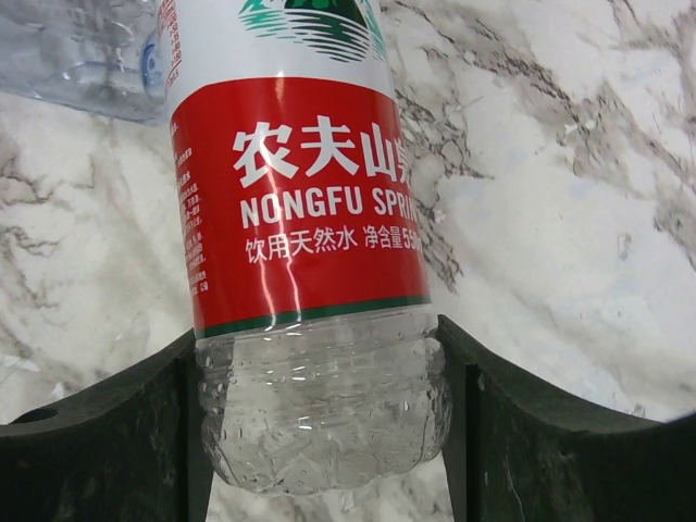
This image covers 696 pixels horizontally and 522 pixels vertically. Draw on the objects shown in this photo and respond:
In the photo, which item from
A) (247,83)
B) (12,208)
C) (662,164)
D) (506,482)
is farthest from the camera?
(12,208)

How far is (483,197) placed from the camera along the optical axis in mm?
229

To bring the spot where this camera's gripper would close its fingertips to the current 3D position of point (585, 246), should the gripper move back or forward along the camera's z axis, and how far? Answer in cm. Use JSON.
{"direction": "forward", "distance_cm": 7.5}

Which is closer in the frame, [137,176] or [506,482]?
[506,482]

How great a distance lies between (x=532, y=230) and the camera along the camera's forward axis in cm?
22.7

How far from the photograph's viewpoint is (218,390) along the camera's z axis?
9.6 cm

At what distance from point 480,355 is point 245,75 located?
0.078 m

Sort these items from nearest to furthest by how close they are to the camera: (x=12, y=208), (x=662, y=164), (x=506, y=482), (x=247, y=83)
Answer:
(x=506, y=482)
(x=247, y=83)
(x=662, y=164)
(x=12, y=208)

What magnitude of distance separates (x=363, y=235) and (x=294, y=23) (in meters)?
0.048

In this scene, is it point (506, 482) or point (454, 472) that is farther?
point (454, 472)

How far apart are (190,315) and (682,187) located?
24.8 centimetres

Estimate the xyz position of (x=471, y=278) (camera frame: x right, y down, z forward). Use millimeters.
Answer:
(60, 9, 228)

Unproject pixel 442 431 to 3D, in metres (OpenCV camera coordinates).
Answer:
(0.021, 0.038, 0.105)

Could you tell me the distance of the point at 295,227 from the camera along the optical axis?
0.094m

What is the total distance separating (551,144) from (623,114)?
3.7 centimetres

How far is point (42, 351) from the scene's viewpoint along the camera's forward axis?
246 millimetres

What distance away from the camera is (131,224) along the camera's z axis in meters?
0.244

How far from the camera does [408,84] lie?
233mm

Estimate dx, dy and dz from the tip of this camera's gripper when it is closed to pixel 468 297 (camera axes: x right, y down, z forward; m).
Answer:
(0.064, -0.002, 0.079)

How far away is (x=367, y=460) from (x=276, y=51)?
8.6cm

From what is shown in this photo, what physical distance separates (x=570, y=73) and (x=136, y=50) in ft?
0.721

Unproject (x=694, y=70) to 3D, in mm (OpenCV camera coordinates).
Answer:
(165, -91, 222)

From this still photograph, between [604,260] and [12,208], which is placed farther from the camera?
[12,208]

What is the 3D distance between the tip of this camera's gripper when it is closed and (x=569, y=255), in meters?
0.137

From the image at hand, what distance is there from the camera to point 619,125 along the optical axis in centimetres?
22.4

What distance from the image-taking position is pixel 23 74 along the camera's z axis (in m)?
0.251

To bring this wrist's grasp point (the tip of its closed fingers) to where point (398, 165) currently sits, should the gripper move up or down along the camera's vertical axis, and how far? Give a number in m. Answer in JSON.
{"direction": "up", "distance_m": 0.042}
